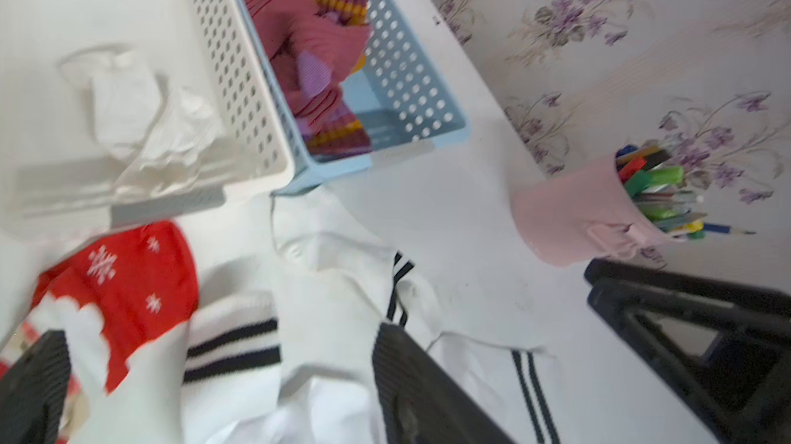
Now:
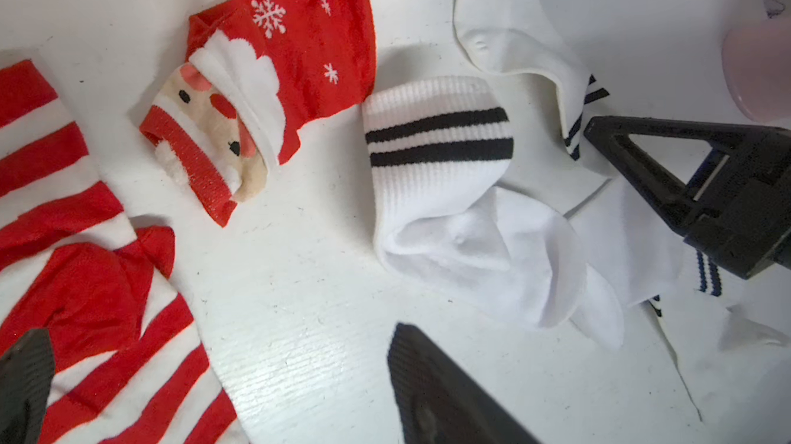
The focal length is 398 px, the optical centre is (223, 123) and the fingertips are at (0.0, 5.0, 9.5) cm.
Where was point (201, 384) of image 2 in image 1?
out of view
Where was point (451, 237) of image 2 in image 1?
[268, 437]
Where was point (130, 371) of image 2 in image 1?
out of view
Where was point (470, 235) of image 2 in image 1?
[286, 432]
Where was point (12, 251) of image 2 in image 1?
out of view
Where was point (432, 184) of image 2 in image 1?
[222, 396]
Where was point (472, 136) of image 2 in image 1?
[251, 347]
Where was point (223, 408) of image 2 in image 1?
out of view
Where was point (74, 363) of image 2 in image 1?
out of view
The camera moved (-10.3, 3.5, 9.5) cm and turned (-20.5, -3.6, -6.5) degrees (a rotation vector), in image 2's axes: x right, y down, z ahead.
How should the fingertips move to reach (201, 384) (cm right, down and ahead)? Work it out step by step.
In image 1: out of view, so can't triangulate
Estimated depth ≈ 19.6 cm
Right of the camera ≈ -1.1 cm
Down from the camera ≈ 12.1 cm
From the fingertips = (right, down, depth) - fingertips = (-1.1, 12.1, 19.6) - (0.0, 5.0, 9.5) = (-1.1, 7.1, 10.1) cm
If I closed now, would that point be between the fingertips? no
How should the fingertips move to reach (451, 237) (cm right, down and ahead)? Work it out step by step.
In image 1: (268, 437)
Lens distortion: small
Corrected for the turn = (268, 437) rotated by (20.5, 3.6, 6.5) degrees = (261, 255)
Shift in x = 261 - 451 = -190 px
Pixels from centre = 261 - 223 = 38 px
Depth = (focal length * move right - pixels from centre * move ahead) / shift = (398 * (-10.3) - 38 * 9.5) / (-190) = (-4099.4 - 361) / (-190) = -4460.4 / (-190) = 23.5 cm
Right of the camera ≈ 13.4 cm
Down from the camera ≈ 6.3 cm
From the fingertips = (right, down, depth) - fingertips = (13.4, 6.3, 23.5) - (0.0, 5.0, 9.5) = (13.4, 1.3, 14.0) cm
If I closed now, would that point be between the fingertips? no
